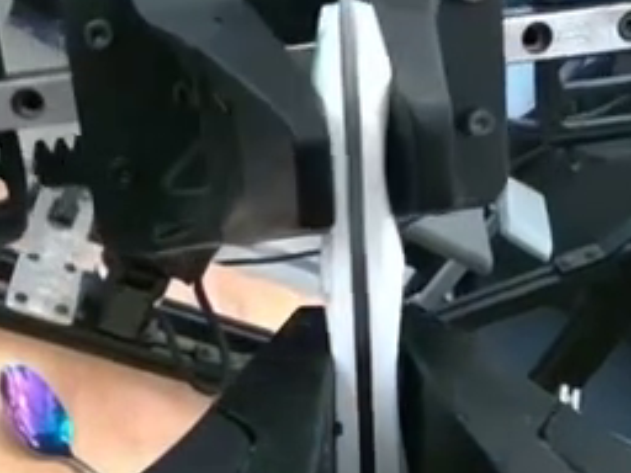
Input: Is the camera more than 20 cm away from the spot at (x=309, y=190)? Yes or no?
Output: No.
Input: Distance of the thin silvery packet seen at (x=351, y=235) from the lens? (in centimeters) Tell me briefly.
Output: Close to 9.4 cm.
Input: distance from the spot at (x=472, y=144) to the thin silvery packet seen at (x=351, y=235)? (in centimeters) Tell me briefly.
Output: Best guess: 6.2 cm.
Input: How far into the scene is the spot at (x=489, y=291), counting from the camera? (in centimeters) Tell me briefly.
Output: The depth is 64.2 cm.
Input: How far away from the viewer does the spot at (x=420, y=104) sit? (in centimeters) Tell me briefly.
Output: Roughly 9.7 cm.
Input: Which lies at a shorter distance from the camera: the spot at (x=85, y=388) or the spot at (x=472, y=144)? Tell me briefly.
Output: Closer: the spot at (x=472, y=144)
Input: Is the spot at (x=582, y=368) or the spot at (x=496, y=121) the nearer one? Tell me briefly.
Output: The spot at (x=496, y=121) is nearer the lens.
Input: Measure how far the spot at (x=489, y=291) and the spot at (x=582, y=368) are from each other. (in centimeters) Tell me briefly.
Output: Just about 11.2 cm.
